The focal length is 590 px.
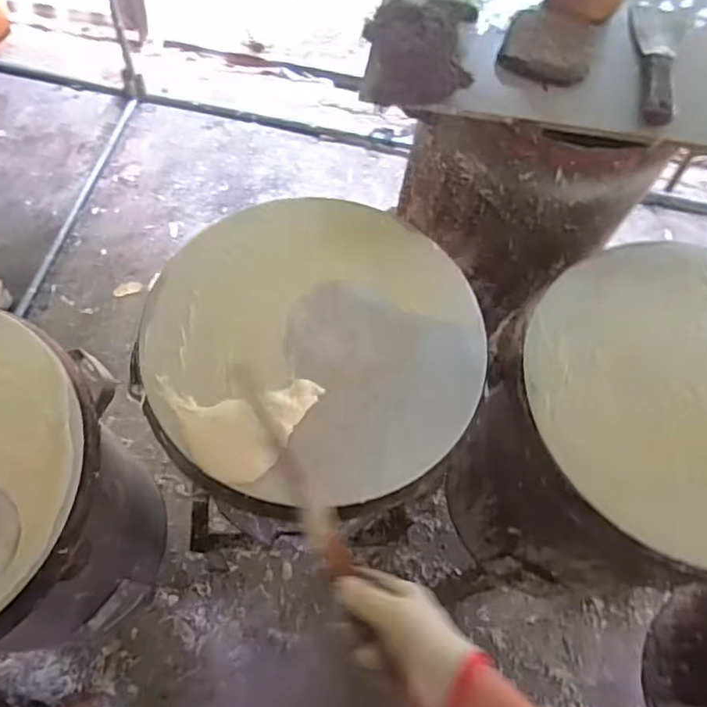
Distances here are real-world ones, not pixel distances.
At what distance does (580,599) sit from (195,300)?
1.176m

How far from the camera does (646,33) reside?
32.56 inches

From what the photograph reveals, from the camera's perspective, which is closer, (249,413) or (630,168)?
(249,413)

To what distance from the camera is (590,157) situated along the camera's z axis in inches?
30.18

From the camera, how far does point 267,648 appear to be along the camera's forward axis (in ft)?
4.103

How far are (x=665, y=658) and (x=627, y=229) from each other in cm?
129.3

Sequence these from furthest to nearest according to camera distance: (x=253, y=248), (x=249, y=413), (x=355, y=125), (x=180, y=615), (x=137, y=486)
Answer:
(x=355, y=125) > (x=180, y=615) > (x=137, y=486) > (x=253, y=248) > (x=249, y=413)

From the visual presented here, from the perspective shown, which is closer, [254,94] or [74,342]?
[74,342]

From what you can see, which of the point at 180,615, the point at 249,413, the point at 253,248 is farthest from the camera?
the point at 180,615

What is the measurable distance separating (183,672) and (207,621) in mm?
111

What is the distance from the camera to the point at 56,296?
1598 millimetres

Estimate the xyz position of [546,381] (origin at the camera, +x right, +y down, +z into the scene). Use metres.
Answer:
(0.212, 0.033, 0.677)

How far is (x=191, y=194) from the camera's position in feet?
5.924

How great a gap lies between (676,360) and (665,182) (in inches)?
56.97

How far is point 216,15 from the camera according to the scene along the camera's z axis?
225.1 cm

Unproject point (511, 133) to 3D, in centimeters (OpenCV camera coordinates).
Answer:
(19.2, -27.0, 76.3)

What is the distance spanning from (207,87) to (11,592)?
187.0 centimetres

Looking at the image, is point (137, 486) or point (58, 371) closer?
point (58, 371)

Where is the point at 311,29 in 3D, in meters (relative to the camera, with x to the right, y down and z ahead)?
(-0.173, -1.260, 2.361)

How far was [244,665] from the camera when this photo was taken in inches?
48.70

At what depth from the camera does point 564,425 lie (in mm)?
658

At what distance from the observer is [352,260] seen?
72.2 centimetres

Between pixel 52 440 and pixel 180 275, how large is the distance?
0.238 metres
